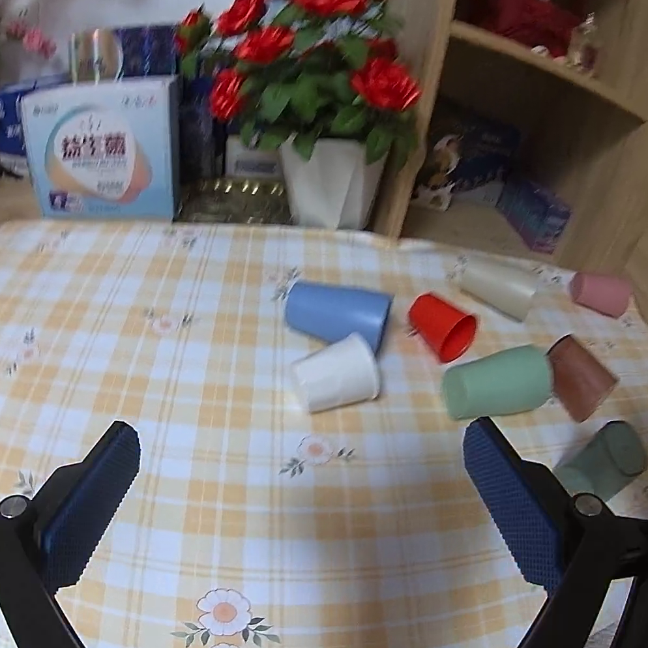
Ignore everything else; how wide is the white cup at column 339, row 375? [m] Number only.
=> 0.075
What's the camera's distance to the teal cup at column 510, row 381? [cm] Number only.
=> 35.8
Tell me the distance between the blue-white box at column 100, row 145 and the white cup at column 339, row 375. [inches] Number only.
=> 21.1
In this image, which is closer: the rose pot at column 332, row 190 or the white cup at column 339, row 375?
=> white cup
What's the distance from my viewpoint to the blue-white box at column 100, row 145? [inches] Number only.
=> 22.5
